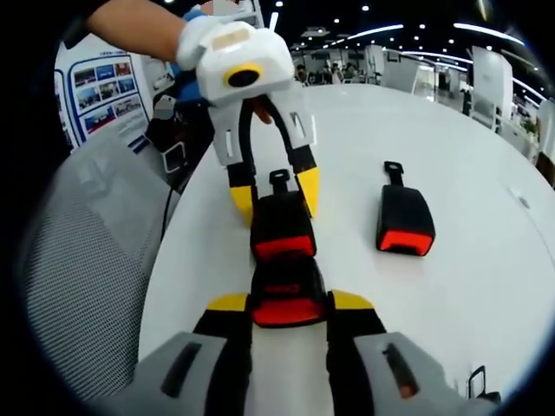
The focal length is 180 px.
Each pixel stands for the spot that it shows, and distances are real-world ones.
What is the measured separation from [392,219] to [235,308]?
0.416ft

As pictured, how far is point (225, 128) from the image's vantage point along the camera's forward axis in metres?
0.154

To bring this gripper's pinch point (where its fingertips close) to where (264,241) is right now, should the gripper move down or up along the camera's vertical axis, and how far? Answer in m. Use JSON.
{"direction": "up", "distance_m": 0.040}

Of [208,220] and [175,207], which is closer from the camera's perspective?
[208,220]

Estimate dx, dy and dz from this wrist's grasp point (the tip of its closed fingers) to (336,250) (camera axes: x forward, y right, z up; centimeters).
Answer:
(2.7, 4.1, 2.9)

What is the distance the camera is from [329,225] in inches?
6.83

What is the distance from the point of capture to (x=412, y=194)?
145 mm

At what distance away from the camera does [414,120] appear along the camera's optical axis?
386mm

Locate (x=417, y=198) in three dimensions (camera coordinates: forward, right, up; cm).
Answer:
(13.9, 12.4, 1.2)

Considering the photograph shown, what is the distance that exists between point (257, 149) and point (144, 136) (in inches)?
71.90

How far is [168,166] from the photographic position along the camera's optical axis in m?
1.574

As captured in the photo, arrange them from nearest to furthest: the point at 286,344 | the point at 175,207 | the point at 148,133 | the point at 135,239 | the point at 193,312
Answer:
the point at 286,344 < the point at 193,312 < the point at 135,239 < the point at 175,207 < the point at 148,133

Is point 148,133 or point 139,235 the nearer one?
point 139,235

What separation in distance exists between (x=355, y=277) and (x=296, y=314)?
0.190ft

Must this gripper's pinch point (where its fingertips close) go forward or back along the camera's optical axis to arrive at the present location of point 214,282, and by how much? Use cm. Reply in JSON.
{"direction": "forward", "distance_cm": 2.3}

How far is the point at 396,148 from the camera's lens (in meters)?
0.266

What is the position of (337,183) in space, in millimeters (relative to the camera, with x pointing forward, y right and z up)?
(220, 66, 36)

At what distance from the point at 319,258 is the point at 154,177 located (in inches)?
11.05

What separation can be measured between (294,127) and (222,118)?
69 mm

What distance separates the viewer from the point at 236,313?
3.12 inches

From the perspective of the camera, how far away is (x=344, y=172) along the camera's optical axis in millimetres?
236

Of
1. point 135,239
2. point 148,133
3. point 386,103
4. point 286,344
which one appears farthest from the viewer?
point 148,133

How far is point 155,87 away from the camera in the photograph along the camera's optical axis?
1416 millimetres

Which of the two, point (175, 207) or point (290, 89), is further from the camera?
point (175, 207)

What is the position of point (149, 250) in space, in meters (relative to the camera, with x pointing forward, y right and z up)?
(0.200, -0.189, -0.053)

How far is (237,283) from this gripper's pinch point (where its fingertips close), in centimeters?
4.9

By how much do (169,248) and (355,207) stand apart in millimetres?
222
